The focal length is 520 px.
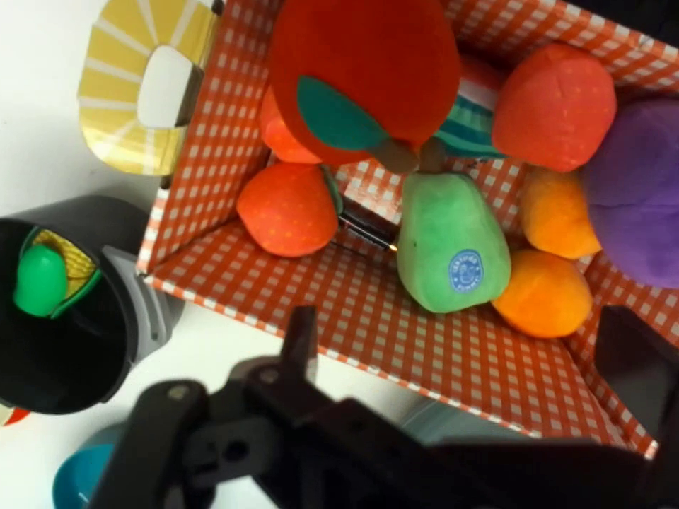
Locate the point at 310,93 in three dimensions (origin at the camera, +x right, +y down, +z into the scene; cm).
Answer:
(-1.1, -6.1, 19.7)

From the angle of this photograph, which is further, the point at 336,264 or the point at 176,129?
the point at 336,264

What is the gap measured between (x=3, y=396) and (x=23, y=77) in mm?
190

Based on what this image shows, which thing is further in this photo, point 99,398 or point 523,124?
point 99,398

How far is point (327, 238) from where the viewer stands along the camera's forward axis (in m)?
0.290

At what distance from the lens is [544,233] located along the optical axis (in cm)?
28.4

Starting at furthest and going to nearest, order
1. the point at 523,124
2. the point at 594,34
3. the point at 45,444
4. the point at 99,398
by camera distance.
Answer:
the point at 45,444, the point at 99,398, the point at 523,124, the point at 594,34

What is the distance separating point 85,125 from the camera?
0.707 ft

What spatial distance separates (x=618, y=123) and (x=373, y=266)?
0.156 metres

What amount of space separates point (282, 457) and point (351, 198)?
22.4 cm

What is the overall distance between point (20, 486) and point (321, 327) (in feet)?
1.107

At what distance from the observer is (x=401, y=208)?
289 millimetres

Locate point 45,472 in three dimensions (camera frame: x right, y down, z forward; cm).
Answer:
(-23.4, 17.5, 42.1)

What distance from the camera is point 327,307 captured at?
27.4cm

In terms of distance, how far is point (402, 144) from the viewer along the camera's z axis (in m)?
0.211

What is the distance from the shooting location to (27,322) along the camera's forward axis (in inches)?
13.21

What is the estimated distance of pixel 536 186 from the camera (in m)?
0.288

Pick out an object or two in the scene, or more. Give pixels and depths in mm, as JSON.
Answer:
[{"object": "checked carton box", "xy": [501, 368], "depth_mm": 280}]
